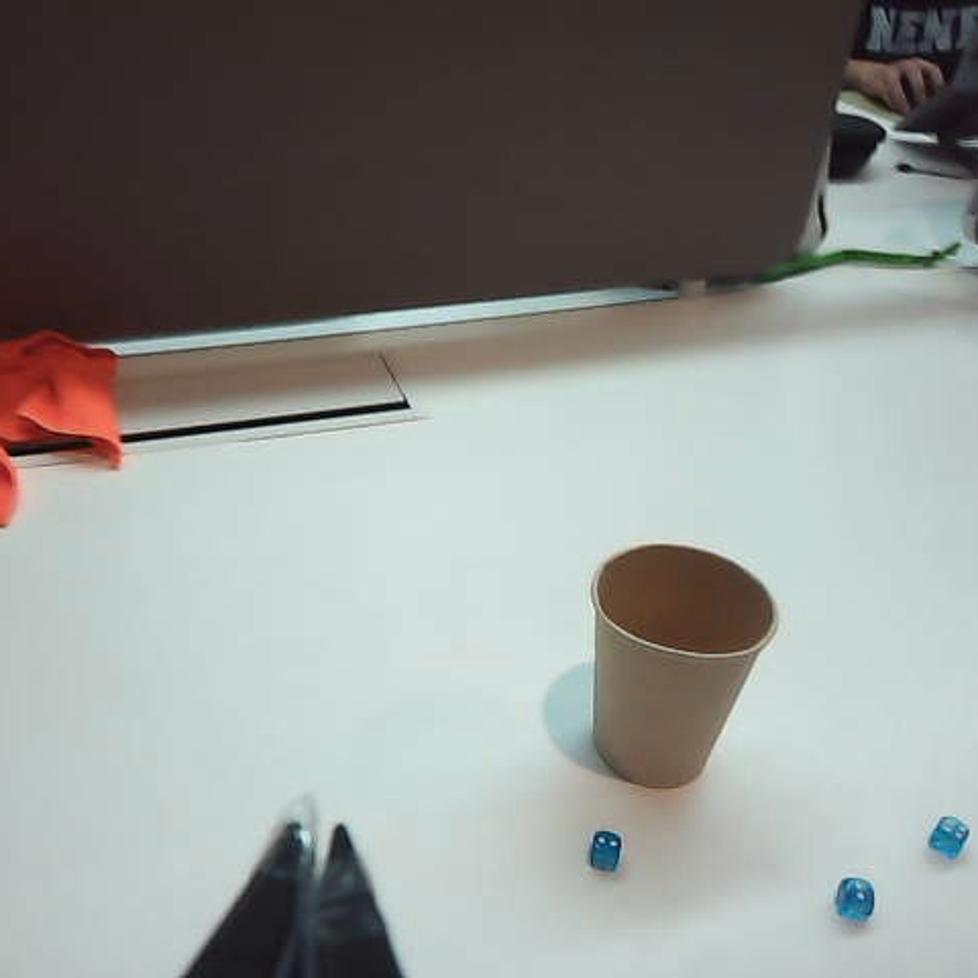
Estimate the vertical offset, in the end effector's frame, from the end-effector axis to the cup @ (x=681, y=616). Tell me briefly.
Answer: It's 0.183 m down.
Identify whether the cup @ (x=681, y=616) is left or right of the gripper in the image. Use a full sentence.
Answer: To grasp the cup @ (x=681, y=616), the jaws have to slide right.
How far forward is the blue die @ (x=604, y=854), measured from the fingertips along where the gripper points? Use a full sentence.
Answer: The remaining forward travel before the fingers are even with the blue die @ (x=604, y=854) is 0.201 m.
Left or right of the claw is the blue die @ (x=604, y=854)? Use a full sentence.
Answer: From the hand's current position, the blue die @ (x=604, y=854) is to the right.
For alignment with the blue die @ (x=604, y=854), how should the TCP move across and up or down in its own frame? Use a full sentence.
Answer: Move the gripper 0.091 m to the right and 0.240 m down.
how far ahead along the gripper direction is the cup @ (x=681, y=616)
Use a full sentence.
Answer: Along where the gripper points, the separation between its tips and the cup @ (x=681, y=616) is 0.289 m.
